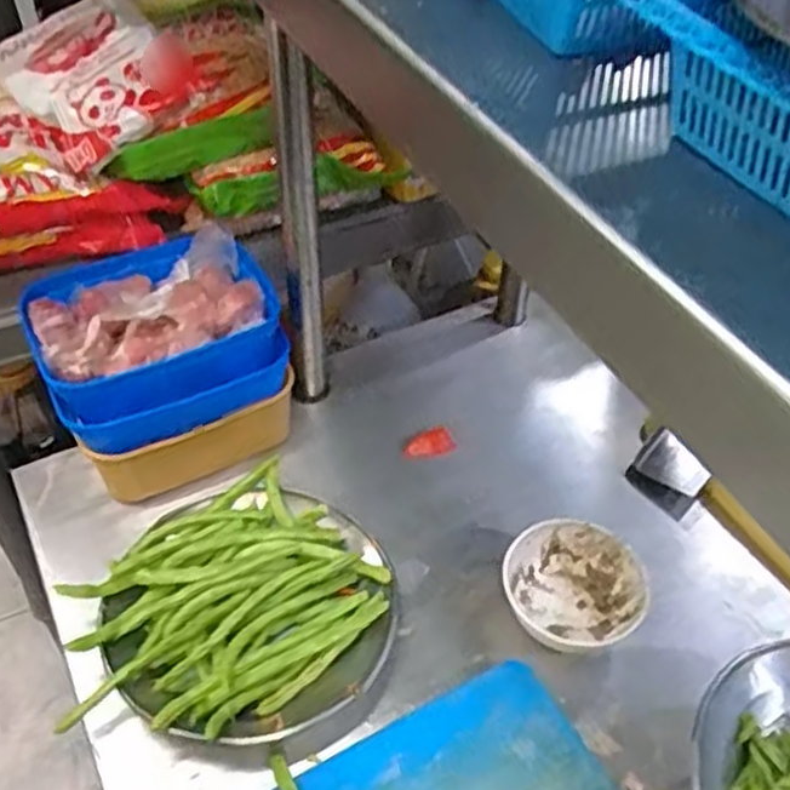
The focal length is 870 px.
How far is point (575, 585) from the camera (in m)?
0.670
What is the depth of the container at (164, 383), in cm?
76.5
